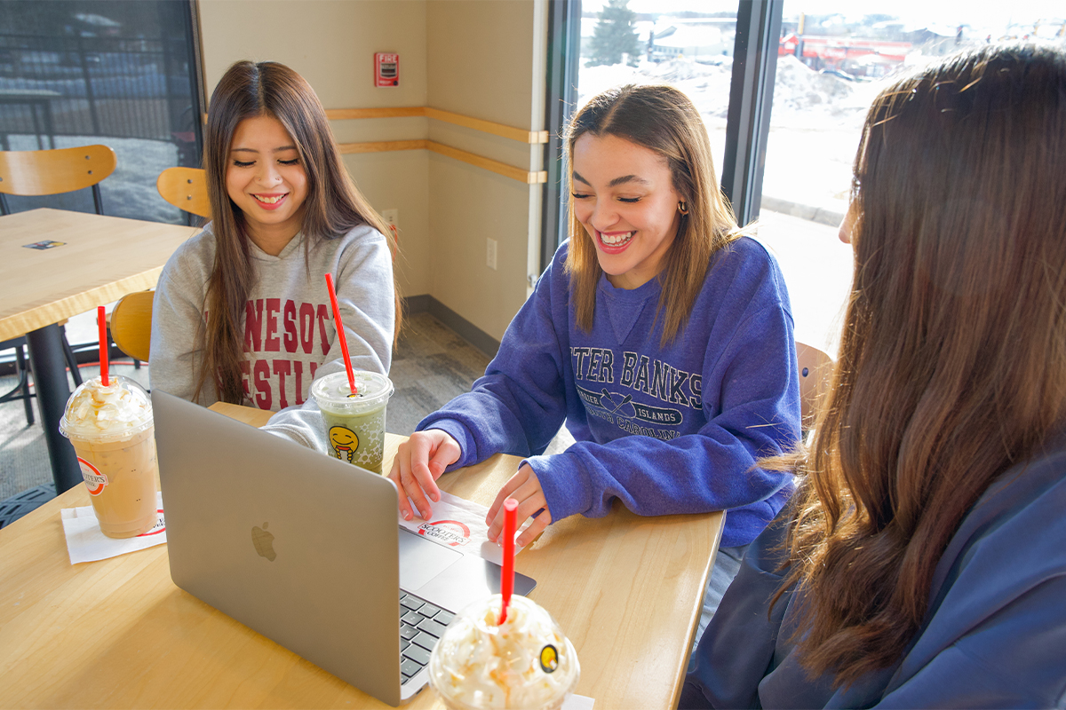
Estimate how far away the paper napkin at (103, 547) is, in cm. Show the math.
Edge pixels: (65, 537), (164, 519)
Real size ~ 12.1 cm
Apparent size = sqrt((164 - 65)**2 + (537 - 519)**2) = 101 px
Focal length ~ 740 px
Depth = focal length * real size / apparent size = 740 * 12.1 / 101 = 88.7 cm
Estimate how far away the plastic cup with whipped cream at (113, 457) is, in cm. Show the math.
Edge pixels: (109, 375), (121, 538)
Real size ~ 19.3 cm
Apparent size = sqrt((121 - 109)**2 + (538 - 375)**2) = 163 px
Depth = focal length * real size / apparent size = 740 * 19.3 / 163 = 87.6 cm
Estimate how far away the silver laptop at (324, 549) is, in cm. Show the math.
Edge pixels: (157, 452), (452, 617)
Real size ~ 30.7 cm
Apparent size = sqrt((452 - 157)**2 + (617 - 452)**2) = 338 px
Depth = focal length * real size / apparent size = 740 * 30.7 / 338 = 67.2 cm
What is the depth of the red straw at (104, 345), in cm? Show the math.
Edge pixels: (101, 305), (105, 386)
Real size ~ 9.3 cm
Apparent size = sqrt((105 - 101)**2 + (386 - 305)**2) = 81 px
Depth = focal length * real size / apparent size = 740 * 9.3 / 81 = 85.0 cm
